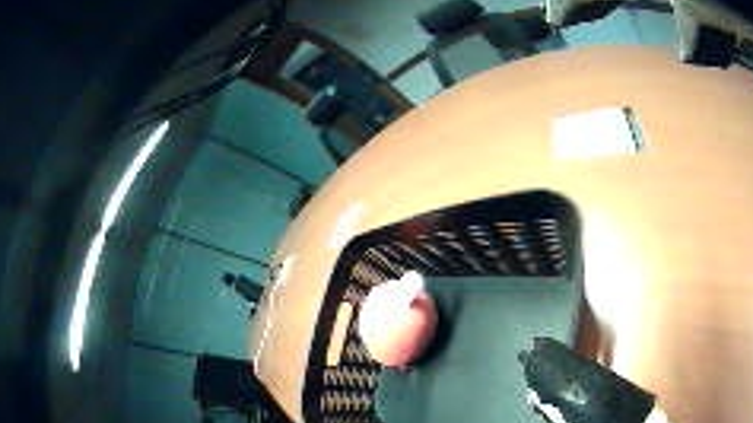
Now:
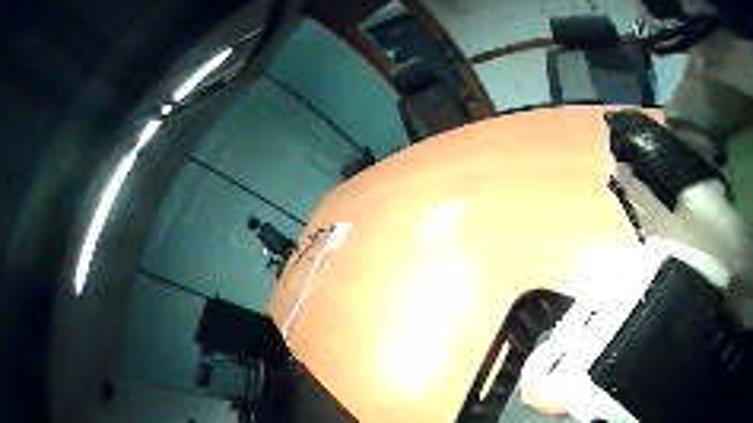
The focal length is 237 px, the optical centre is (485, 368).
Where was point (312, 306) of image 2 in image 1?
[271, 337]
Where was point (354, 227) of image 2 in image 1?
[295, 256]
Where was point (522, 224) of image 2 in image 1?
[398, 199]
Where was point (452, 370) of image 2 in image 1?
hidden
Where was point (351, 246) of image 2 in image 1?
[293, 274]
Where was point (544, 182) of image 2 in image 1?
[419, 156]
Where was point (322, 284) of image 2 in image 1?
[276, 315]
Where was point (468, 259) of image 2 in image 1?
hidden
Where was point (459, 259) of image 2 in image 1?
hidden
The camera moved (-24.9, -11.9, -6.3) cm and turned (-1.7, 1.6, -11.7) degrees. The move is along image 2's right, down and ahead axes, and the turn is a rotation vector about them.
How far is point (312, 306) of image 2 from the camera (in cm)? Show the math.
In image 1: (271, 337)
Lens distortion: too large to triangulate
Estimated depth ~ 104.9 cm
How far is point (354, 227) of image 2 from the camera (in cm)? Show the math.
In image 1: (295, 256)
Lens distortion: too large to triangulate
Estimated depth ~ 105.0 cm
